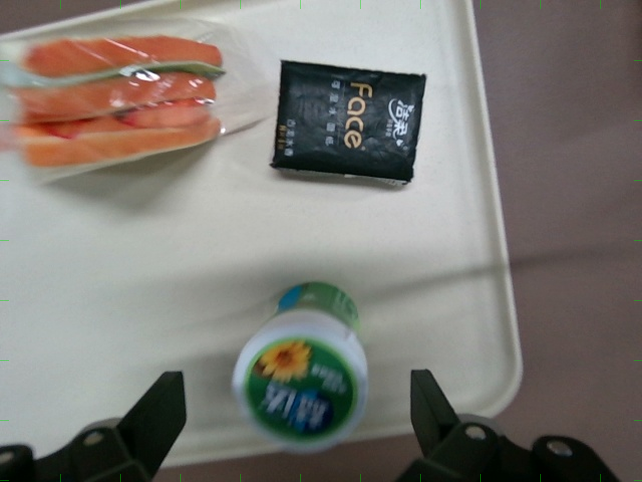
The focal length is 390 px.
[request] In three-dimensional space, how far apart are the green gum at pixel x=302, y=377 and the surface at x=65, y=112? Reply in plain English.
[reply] Measured in 3D, the distance from the green gum at pixel x=302, y=377 to the surface at x=65, y=112 is 13.0 cm.
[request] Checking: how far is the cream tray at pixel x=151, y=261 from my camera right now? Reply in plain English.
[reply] The estimated depth of the cream tray at pixel x=151, y=261 from the camera is 23.5 cm.
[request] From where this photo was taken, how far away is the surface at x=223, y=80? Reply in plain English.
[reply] Measured from the camera, the surface at x=223, y=80 is 21.8 cm away.
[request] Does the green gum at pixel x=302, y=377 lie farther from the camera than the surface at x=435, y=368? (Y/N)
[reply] N
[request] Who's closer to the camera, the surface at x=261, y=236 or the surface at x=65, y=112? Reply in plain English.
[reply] Looking at the surface at x=261, y=236 and the surface at x=65, y=112, the camera sits closer to the surface at x=65, y=112.
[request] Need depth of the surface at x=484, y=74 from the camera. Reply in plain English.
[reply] The depth of the surface at x=484, y=74 is 21.3 cm.
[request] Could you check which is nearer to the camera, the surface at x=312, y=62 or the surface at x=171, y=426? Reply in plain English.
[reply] Depth-wise, of the surface at x=312, y=62 and the surface at x=171, y=426, the nearer is the surface at x=171, y=426.
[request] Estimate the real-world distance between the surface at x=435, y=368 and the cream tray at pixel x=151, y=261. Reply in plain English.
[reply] Between the surface at x=435, y=368 and the cream tray at pixel x=151, y=261, the distance is 18.4 cm.
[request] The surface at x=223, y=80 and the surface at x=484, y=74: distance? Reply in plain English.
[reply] The distance of the surface at x=223, y=80 from the surface at x=484, y=74 is about 14.7 cm.
